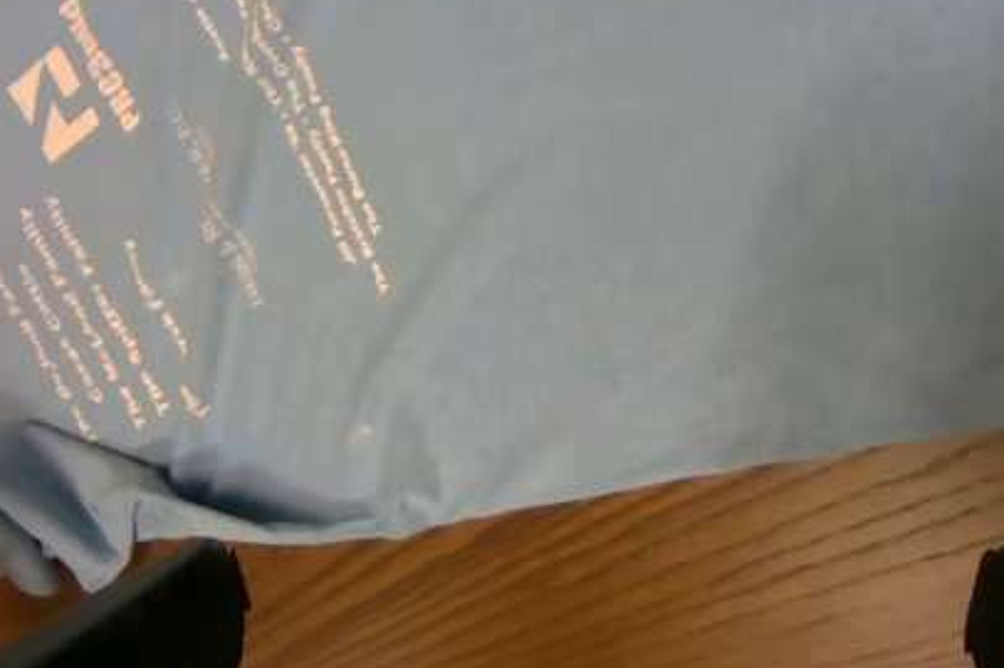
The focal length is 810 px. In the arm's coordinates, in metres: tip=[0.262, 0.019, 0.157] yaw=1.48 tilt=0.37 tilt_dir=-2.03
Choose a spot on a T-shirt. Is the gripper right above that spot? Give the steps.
T-shirt: pixel (424, 186)
Spot straight below the gripper: (794, 255)
Offset right in the image ≈ -0.131 m
Offset up in the image ≈ 0.012 m
Image right, in the arm's axes = (cos(yaw), sin(yaw)) = (cos(1.48), sin(1.48)) = (0.091, 0.996)
Image up, in the arm's axes = (-sin(yaw), cos(yaw)) = (-0.996, 0.091)
Move = offset right · image right + offset up · image up = -0.131 · (0.091, 0.996) + 0.012 · (-0.996, 0.091) = (-0.024, -0.129) m
Goal = tip + move = (0.262, 0.019) + (-0.024, -0.129) = (0.238, -0.110) m
Distance to move = √((-0.024)² + (-0.129)²) = 0.131 m
Lined up (within 0.02 m)? 0.131 ≥ 0.02, so no
